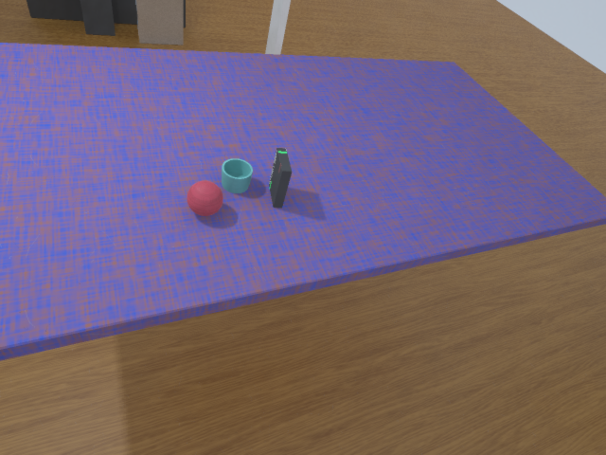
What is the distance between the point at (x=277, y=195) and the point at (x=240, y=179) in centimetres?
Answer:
approximately 6.8 centimeters
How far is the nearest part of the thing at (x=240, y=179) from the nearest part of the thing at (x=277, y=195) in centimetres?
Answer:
approximately 3.4 centimeters
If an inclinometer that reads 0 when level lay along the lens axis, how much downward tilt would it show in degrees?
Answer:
approximately 47°
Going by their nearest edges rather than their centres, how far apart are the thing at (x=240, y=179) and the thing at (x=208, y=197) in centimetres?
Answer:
approximately 3.1 centimeters
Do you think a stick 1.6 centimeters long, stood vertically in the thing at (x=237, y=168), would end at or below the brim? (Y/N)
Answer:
Y
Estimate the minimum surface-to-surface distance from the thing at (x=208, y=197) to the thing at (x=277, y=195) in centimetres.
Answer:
approximately 8.7 centimeters
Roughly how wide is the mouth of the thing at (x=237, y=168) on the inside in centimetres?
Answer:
approximately 4.5 centimeters
